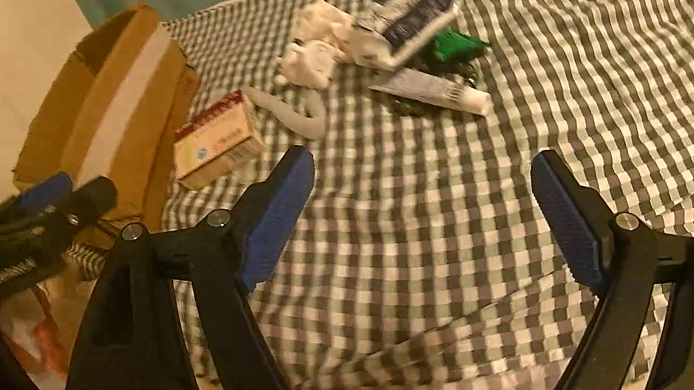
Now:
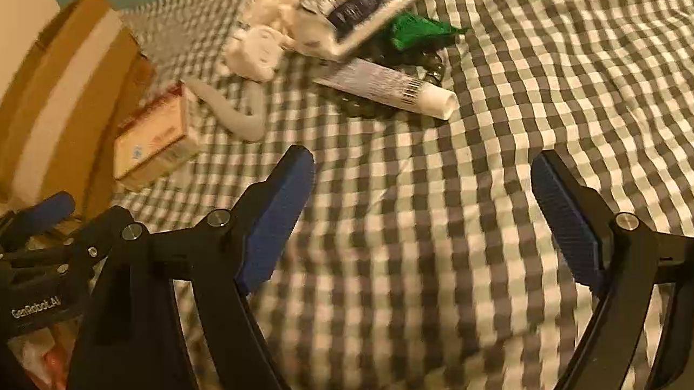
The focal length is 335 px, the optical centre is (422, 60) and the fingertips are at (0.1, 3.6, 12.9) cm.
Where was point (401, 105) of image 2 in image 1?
[447, 104]
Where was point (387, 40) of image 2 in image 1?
[430, 53]
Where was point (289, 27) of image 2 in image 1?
[341, 42]
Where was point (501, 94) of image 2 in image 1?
[525, 94]
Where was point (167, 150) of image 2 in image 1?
[232, 150]
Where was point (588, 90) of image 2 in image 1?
[592, 90]
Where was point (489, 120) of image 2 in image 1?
[516, 114]
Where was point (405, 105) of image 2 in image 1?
[451, 104]
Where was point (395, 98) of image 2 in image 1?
[443, 99]
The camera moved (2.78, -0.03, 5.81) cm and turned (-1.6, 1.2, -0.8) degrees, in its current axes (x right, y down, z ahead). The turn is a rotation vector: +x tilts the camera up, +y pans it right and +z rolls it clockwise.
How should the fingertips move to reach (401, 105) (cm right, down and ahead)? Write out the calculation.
In image 1: (447, 104)
Lens distortion: small
With the camera's turn undone = (447, 104) rotated by (1.6, -1.2, 0.8) degrees = (439, 95)
Parallax in x = 439 − 401 = 38 px
Pixels from centre = 439 − 422 = 17 px
Depth = (focal length × move right − pixels from centre × move ahead) ÷ parallax = (335 × 2.78 − 17 × 5.81) ÷ 38 = (931.3 − 98.77) ÷ 38 = 832.53 ÷ 38 = 21.9 cm
Right of the camera = (x − centre x) × depth ÷ focal length = (401 − 422) × 21.9 ÷ 335 = -1.4 cm
Down from the camera = (y − centre y) × depth ÷ focal length = (105 − 60) × 21.9 ÷ 335 = 2.9 cm
Offset = (right, down, depth) − fingertips = (-1.4, 2.9, 21.9) − (0.1, 3.6, 12.9) = (-1.5, -0.7, 9.0) cm
Between the fingers? no
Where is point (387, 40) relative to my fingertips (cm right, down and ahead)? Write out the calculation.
In image 1: (430, 53)
Lens distortion: small
With the camera's turn undone = (430, 53) rotated by (1.6, -1.2, 0.8) degrees = (423, 44)
Parallax in x = 423 − 387 = 36 px
Pixels from centre = 423 − 422 = 1 px
Depth = (focal length × move right − pixels from centre × move ahead) ÷ parallax = (335 × 2.78 − 1 × 5.81) ÷ 36 = (931.3 − 5.81) ÷ 36 = 925.49 ÷ 36 = 25.7 cm
Right of the camera = (x − centre x) × depth ÷ focal length = (387 − 422) × 25.7 ÷ 335 = -2.7 cm
Down from the camera = (y − centre y) × depth ÷ focal length = (40 − 60) × 25.7 ÷ 335 = -1.5 cm
Offset = (right, down, depth) − fingertips = (-2.7, -1.5, 25.7) − (0.1, 3.6, 12.9) = (-2.8, -5.1, 12.8) cm
Between the fingers? no
